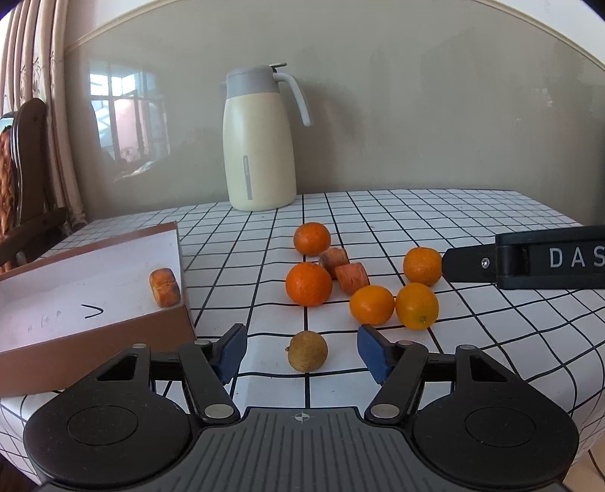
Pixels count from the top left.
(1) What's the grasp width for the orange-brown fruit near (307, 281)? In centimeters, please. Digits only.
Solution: 3.9
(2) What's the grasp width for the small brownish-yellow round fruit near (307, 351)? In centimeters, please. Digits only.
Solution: 2.5
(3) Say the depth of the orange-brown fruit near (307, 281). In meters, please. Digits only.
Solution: 0.227
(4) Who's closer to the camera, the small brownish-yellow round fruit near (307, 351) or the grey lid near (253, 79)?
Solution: small brownish-yellow round fruit
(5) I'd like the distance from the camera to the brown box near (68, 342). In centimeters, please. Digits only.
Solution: 13.7
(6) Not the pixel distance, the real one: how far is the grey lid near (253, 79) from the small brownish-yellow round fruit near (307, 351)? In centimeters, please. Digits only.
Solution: 45.3
